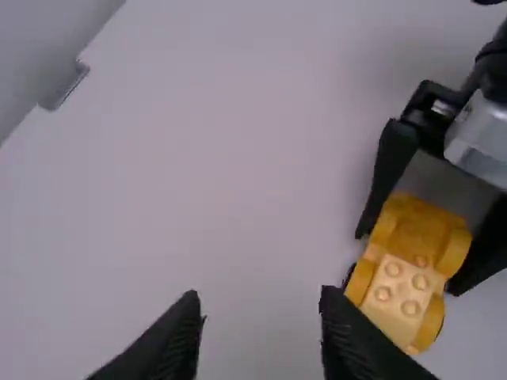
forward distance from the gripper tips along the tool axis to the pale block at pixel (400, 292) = 2.6 in
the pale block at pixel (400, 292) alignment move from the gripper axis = 3.2 in to the right, 2.3 in down
